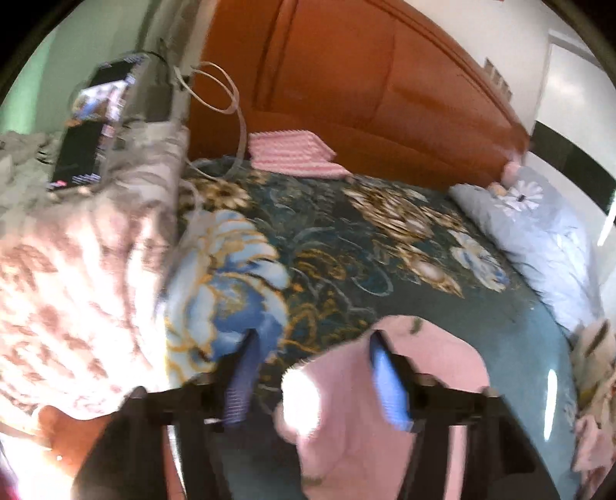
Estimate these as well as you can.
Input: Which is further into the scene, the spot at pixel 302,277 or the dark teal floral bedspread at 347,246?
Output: The dark teal floral bedspread at 347,246
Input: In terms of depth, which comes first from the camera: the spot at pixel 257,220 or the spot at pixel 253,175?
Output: The spot at pixel 257,220
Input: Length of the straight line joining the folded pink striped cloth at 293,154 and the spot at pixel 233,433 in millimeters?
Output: 467 mm
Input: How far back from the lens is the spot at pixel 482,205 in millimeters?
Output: 569 mm
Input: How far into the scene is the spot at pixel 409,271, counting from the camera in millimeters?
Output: 315 mm
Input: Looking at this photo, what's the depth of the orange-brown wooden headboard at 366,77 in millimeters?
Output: 406 mm
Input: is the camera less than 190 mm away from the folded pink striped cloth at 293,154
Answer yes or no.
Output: No
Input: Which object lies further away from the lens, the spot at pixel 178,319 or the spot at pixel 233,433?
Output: The spot at pixel 178,319
